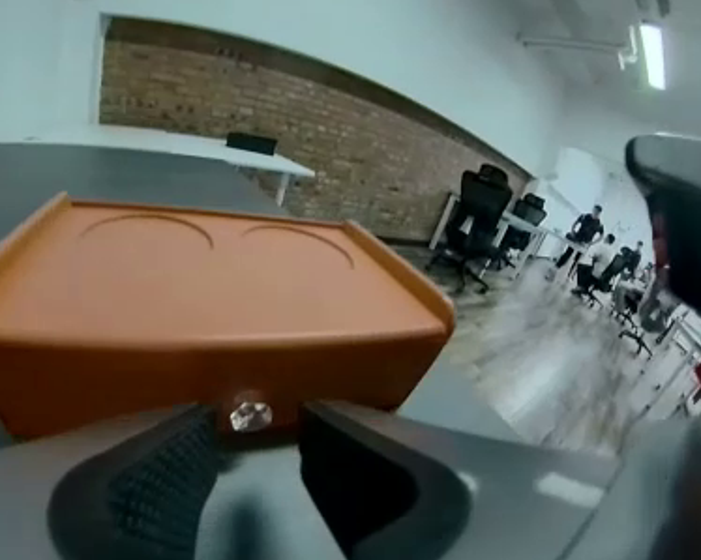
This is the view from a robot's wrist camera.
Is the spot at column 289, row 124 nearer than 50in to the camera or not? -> no
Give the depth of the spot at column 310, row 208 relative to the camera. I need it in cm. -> ~222.2cm
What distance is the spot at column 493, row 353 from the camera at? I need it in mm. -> ~1926mm
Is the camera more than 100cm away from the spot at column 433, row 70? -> yes
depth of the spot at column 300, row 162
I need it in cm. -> ~195.9cm
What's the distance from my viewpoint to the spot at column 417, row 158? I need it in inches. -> ~101.6in
